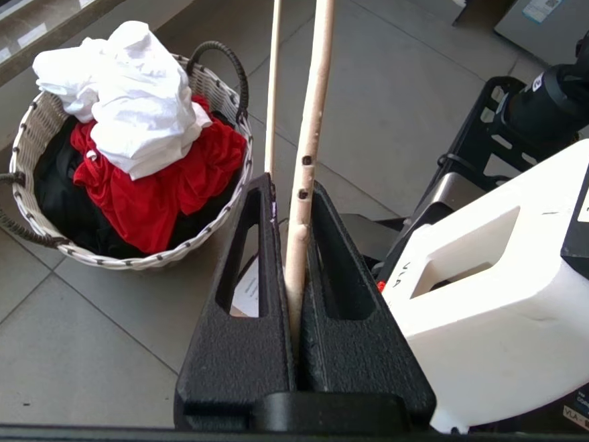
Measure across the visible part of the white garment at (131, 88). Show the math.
Real size ~ 15.1 cm
Opposite edges: (95, 119), (171, 55)
Size in the image = sqrt((171 - 95)**2 + (119 - 55)**2) = 99 px
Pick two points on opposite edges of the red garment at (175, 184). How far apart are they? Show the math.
Real size ~ 22.3 cm
Opposite edges: (86, 190), (228, 181)
Size in the image = sqrt((228 - 86)**2 + (190 - 181)**2) = 142 px
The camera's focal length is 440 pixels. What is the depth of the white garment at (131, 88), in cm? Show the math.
Distance = focal length * real size / size in the image = 440 * 15.1 / 99 = 67.1 cm
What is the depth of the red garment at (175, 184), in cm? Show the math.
Distance = focal length * real size / size in the image = 440 * 22.3 / 142 = 69.1 cm
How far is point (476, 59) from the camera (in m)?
1.449
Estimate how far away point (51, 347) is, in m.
0.881
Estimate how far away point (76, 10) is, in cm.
91.2
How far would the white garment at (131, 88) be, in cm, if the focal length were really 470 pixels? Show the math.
Distance = focal length * real size / size in the image = 470 * 15.1 / 99 = 71.7 cm
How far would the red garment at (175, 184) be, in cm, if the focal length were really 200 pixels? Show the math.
Distance = focal length * real size / size in the image = 200 * 22.3 / 142 = 31.4 cm
